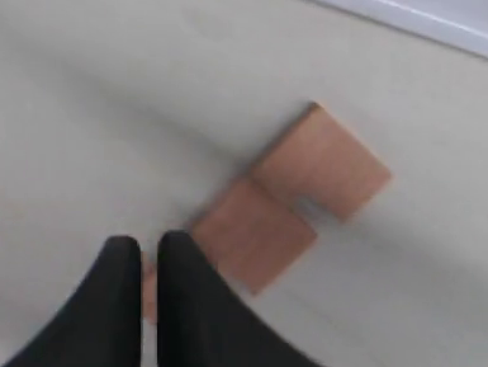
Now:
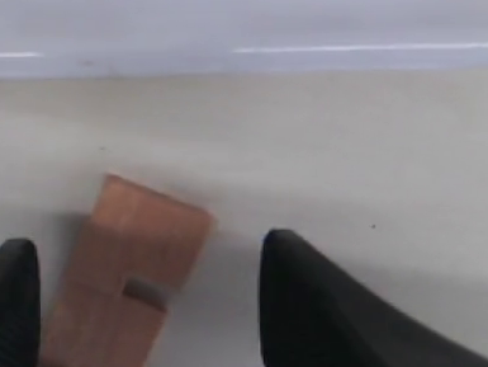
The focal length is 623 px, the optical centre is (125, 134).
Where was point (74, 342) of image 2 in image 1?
[230, 231]
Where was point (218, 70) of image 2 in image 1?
[461, 50]
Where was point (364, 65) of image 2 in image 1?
out of view
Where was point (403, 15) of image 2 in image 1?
out of view
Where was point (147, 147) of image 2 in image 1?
[364, 94]
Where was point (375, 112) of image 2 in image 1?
out of view
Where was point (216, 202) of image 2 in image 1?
[401, 162]
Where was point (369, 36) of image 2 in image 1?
out of view
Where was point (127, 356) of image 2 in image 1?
[269, 260]
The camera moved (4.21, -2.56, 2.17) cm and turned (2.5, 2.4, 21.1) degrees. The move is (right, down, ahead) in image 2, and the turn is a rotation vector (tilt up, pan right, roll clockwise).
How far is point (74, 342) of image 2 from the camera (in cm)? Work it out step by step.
Match in image 1: (230, 231)
Lens distortion: small
With the camera's turn undone = (230, 231) rotated by (-2.5, -2.4, -21.1) degrees = (237, 218)
Parallax in x = 237 - 74 = 163 px
Pixels from centre = 237 - 125 = 112 px
Depth = (focal length * move right - pixels from centre * move ahead) / parallax = (623 * 4.21 - 112 * 2.17) / 163 = (2622.83 - 243.04) / 163 = 2379.79 / 163 = 14.6 cm
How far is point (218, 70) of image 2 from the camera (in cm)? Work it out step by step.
Match in image 1: (461, 50)
Lens distortion: small
With the camera's turn undone = (461, 50) rotated by (-2.5, -2.4, -21.1) degrees = (380, -29)
Parallax in x = 380 - 218 = 162 px
Pixels from centre = 380 - 125 = 255 px
Depth = (focal length * move right - pixels from centre * move ahead) / parallax = (623 * 4.21 - 255 * 2.17) / 162 = (2622.83 - 553.35) / 162 = 2069.48 / 162 = 12.8 cm
